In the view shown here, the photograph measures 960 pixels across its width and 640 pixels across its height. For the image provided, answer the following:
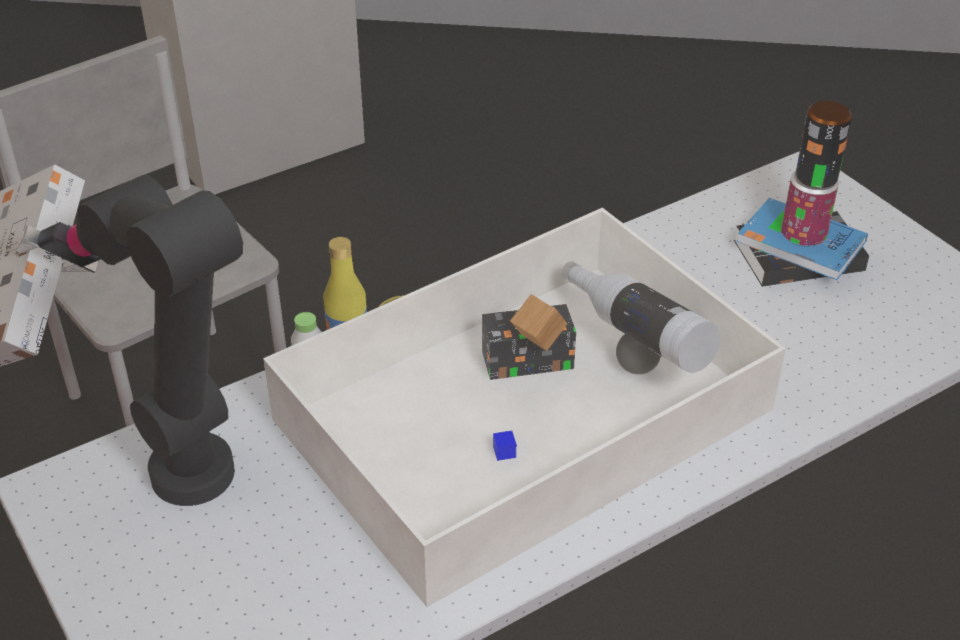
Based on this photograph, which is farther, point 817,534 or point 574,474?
point 817,534

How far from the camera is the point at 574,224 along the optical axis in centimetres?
204.5

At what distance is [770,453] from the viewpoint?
6.047 ft

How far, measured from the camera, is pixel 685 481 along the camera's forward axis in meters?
1.80

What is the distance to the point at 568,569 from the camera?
169.1 cm

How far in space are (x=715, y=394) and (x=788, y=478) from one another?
1.35m

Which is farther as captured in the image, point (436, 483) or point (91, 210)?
point (436, 483)

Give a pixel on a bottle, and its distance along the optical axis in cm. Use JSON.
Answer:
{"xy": [649, 317], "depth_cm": 183.8}

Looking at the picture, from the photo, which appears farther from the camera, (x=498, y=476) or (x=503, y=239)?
(x=503, y=239)

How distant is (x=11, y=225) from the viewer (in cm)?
190.6

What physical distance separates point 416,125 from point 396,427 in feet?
7.92

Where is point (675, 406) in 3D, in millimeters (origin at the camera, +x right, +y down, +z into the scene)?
(258, 114, 1743)

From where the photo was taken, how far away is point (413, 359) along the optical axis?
1983 mm

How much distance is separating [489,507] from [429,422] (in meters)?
0.30

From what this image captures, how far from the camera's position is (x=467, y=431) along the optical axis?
187.1cm

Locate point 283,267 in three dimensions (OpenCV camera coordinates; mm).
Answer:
(-540, -144, 3632)

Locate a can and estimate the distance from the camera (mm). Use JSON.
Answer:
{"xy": [808, 213], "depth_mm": 2067}

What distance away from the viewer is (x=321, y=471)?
1793 millimetres

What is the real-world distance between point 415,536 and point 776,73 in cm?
320.4
